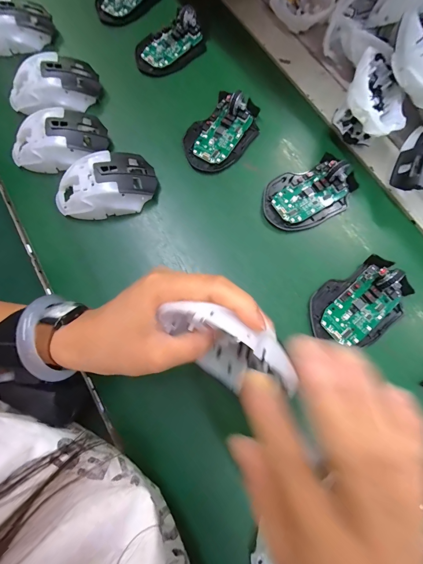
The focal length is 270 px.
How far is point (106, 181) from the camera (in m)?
0.285
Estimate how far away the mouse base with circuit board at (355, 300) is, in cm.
27.4
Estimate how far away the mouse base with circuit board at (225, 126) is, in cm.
33.1
